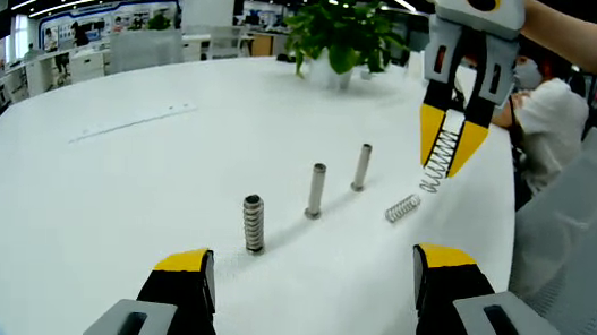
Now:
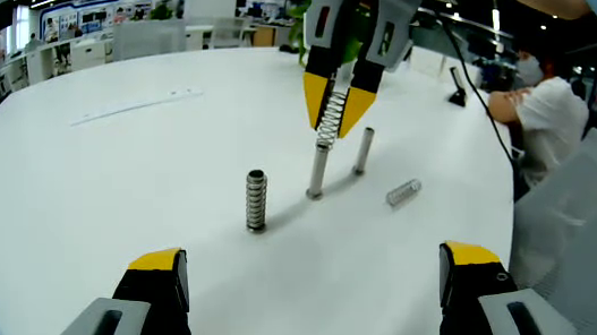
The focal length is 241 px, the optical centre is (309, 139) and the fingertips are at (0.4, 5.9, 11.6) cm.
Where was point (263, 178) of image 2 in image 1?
[259, 202]
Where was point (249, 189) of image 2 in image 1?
[246, 214]
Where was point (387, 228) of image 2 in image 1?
[387, 244]
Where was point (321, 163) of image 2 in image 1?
[318, 183]
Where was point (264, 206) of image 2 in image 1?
[262, 229]
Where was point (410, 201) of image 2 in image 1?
[410, 216]
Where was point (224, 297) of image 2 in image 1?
[225, 316]
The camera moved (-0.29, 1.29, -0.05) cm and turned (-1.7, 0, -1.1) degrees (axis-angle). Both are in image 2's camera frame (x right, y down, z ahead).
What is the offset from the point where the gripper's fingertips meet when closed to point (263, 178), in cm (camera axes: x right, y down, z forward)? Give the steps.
In image 1: (259, 202)
Lens distortion: too large to triangulate
Depth by eye ≈ 16.7 cm
Right of the camera = (x − centre x) × depth / focal length = (263 − 309) × 16.7 / 241 = -3.2 cm
Down from the camera = (y − centre y) × depth / focal length = (178 − 139) × 16.7 / 241 = 2.7 cm
From the fingertips = (right, down, depth) − fingertips = (-3.2, 2.7, 16.7) − (0.4, 5.9, 11.6) = (-3.6, -3.2, 5.1) cm
Between the fingers? no
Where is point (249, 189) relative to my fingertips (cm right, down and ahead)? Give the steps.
In image 1: (246, 214)
Lens distortion: too large to triangulate
Depth by eye ≈ 16.8 cm
Right of the camera ≈ -4.4 cm
Down from the camera ≈ 3.7 cm
From the fingertips = (right, down, depth) − fingertips = (-4.4, 3.7, 16.8) − (0.4, 5.9, 11.6) = (-4.8, -2.2, 5.2) cm
Between the fingers? no
